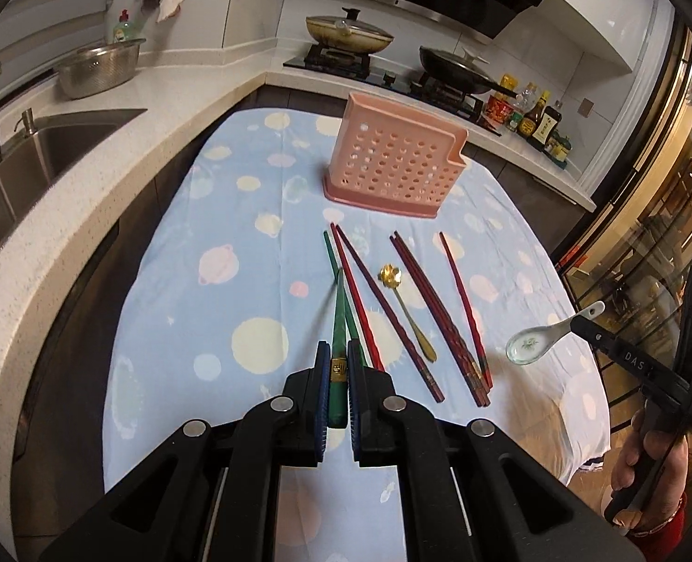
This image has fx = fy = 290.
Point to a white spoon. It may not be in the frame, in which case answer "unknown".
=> column 542, row 342
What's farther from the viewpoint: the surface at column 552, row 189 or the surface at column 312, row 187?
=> The surface at column 552, row 189
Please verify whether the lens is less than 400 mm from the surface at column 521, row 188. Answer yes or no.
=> No
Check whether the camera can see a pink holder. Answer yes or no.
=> Yes
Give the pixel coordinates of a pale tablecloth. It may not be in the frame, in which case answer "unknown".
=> column 226, row 307
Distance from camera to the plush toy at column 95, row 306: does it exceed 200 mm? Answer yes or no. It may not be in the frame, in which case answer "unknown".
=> unknown
